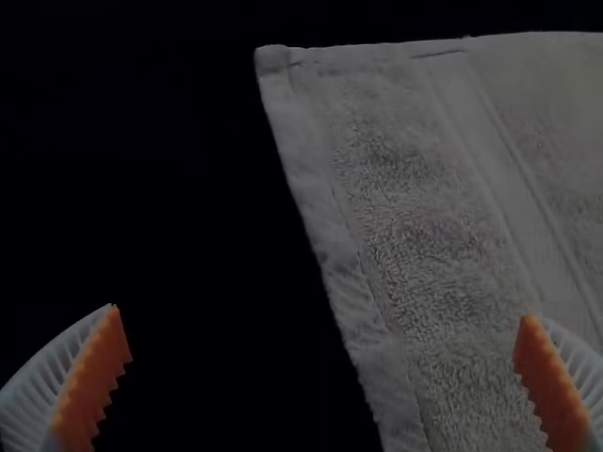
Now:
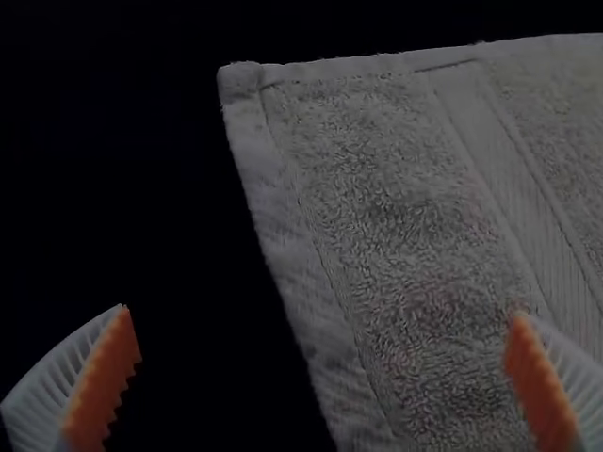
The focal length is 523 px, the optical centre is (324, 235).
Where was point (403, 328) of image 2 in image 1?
[395, 245]
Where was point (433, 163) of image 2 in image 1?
[422, 126]
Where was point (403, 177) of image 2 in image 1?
[398, 135]
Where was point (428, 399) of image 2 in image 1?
[414, 301]
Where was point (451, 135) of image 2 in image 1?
[438, 106]
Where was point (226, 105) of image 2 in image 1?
[261, 78]
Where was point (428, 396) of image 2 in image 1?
[414, 299]
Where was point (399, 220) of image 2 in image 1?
[393, 166]
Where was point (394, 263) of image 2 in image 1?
[389, 197]
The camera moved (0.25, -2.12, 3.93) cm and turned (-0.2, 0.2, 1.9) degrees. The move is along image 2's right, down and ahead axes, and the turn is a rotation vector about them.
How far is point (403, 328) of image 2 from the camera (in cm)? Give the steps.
Same point in image 1: (395, 245)
Lens distortion: small
Corrected for the turn = (395, 245) rotated by (0.2, -0.2, -1.9) degrees = (393, 241)
Parallax in y = 241 - 328 = -87 px
Pixels from centre = 241 - 235 = 6 px
Depth = (focal length * move down - pixels from centre * move ahead) / parallax = (523 * (-2.12) - 6 * 3.93) / (-87) = (-1108.76 - 23.58) / (-87) = -1132.34 / (-87) = 13.0 cm
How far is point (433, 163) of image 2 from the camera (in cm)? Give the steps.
Same point in image 1: (422, 126)
Lens distortion: small
Corrected for the turn = (422, 126) rotated by (0.2, -0.2, -1.9) degrees = (416, 121)
Parallax in y = 121 - 163 = -42 px
Pixels from centre = 121 - 235 = -114 px
Depth = (focal length * move down - pixels from centre * move ahead) / parallax = (523 * (-2.12) - (-114) * 3.93) / (-42) = (-1108.76 - (-448.02)) / (-42) = -660.74 / (-42) = 15.7 cm
